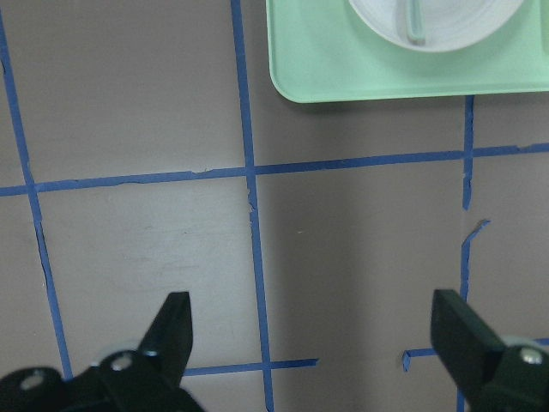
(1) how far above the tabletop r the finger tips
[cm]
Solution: 29 centimeters
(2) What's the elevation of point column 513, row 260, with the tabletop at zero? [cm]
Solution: 0 centimeters
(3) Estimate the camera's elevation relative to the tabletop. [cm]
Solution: 44 centimeters
